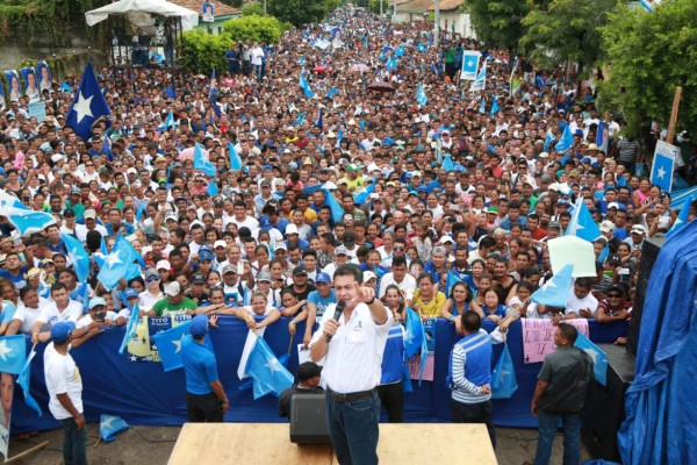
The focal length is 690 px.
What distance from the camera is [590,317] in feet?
23.2

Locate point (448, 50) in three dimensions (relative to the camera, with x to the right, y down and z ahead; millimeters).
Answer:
(4177, -7557, 28688)

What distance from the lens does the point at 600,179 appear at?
38.3ft

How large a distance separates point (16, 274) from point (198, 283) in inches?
93.1

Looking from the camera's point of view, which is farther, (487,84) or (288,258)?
(487,84)

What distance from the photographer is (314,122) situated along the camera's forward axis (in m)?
17.9

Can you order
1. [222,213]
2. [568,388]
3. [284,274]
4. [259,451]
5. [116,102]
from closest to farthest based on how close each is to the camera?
[259,451], [568,388], [284,274], [222,213], [116,102]

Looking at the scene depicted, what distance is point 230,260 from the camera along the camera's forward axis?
852 centimetres

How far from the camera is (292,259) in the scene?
28.3ft

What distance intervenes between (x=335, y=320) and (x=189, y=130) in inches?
530

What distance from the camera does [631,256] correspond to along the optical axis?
28.0 ft

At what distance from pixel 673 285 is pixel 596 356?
1.22 metres

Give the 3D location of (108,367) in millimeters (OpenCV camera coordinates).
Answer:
(-2497, 1409, 7184)

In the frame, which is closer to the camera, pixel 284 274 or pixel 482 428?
pixel 482 428

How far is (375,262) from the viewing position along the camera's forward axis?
27.2 feet

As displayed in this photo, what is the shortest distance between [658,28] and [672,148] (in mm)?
2684

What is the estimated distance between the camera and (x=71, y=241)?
8.44m

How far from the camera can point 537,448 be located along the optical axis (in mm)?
6188

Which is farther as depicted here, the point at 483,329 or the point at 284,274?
the point at 284,274

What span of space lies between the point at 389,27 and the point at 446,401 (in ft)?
207

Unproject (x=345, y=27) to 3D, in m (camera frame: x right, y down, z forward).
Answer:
(-0.31, -21.89, 73.69)

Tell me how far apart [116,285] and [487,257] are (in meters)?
4.36

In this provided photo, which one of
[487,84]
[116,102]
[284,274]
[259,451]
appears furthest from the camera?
[487,84]
